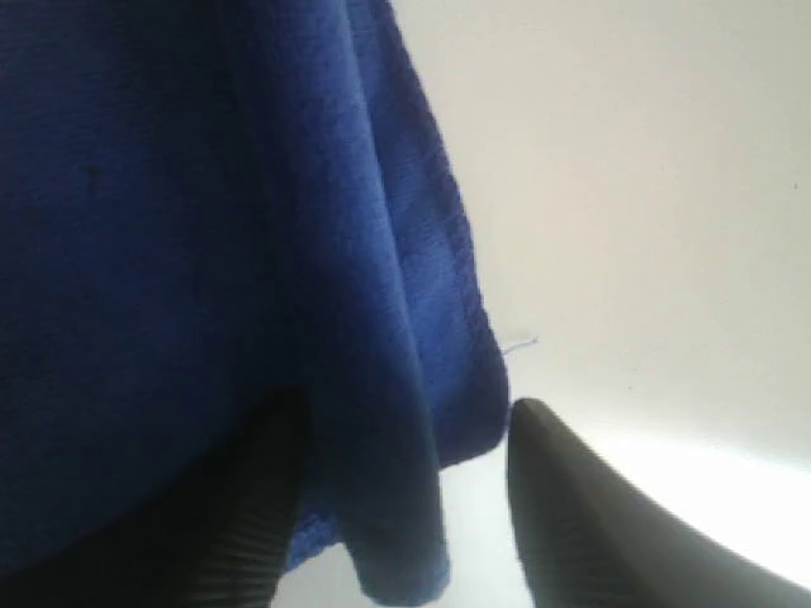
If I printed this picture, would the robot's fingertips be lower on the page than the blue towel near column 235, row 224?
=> yes
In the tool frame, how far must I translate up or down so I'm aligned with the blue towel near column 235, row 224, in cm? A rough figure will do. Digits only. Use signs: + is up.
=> 4
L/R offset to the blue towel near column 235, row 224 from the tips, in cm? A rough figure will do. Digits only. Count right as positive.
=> -3
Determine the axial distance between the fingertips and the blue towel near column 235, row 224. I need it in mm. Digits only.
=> 11
